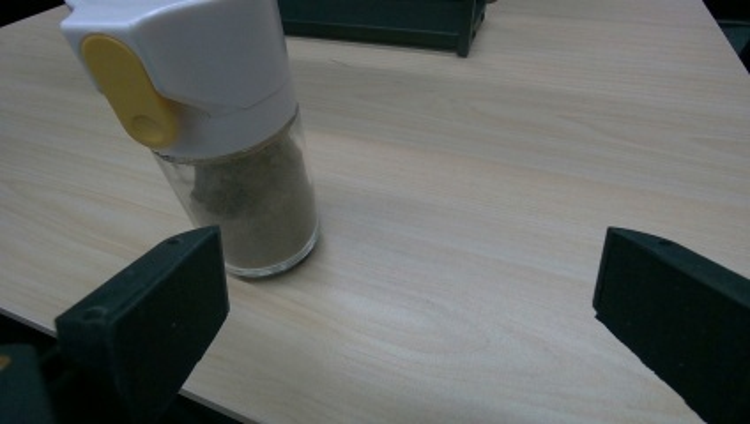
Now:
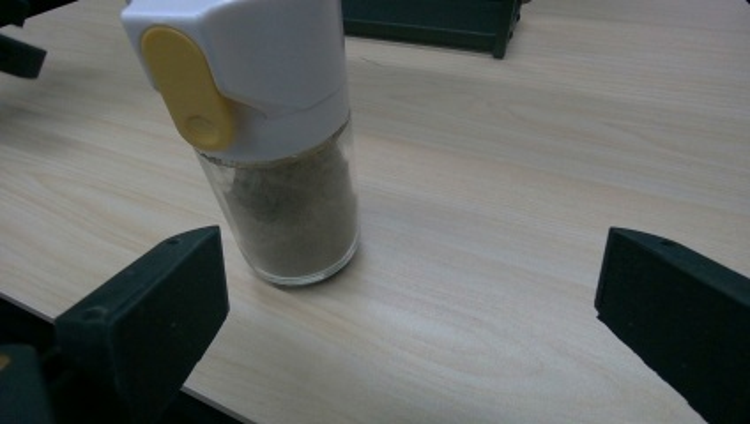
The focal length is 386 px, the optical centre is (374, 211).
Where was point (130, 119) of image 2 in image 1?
[101, 125]
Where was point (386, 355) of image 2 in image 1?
[342, 338]
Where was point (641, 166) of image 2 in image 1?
[590, 155]
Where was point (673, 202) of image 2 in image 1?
[617, 187]
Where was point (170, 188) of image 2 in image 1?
[141, 190]
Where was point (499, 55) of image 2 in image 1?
[463, 54]
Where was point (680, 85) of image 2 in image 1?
[631, 78]
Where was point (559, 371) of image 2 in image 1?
[503, 346]
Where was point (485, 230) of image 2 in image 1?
[441, 219]
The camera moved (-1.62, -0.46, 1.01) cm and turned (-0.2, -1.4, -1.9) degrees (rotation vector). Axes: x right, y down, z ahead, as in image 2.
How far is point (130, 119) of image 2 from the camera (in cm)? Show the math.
Same point in image 1: (101, 125)
Lens distortion: small
Without the rotation = (101, 125) rotated by (0.2, 1.4, 1.9) degrees = (118, 116)
Shift in x = 118 - 130 = -12 px
Pixels from centre = 118 - 374 = -256 px
Depth = (focal length * move right - pixels from centre * move ahead) / shift = (386 * (-1.62) - (-256) * 1.01) / (-12) = (-625.32 - (-258.56)) / (-12) = -366.76 / (-12) = 30.6 cm
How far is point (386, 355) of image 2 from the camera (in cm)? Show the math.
Same point in image 1: (342, 338)
Lens distortion: small
Without the rotation = (342, 338) rotated by (0.2, 1.4, 1.9) degrees = (347, 335)
Shift in x = 347 - 386 = -39 px
Pixels from centre = 347 - 374 = -27 px
Depth = (focal length * move right - pixels from centre * move ahead) / shift = (386 * (-1.62) - (-27) * 1.01) / (-39) = (-625.32 - (-27.27)) / (-39) = -598.05 / (-39) = 15.3 cm
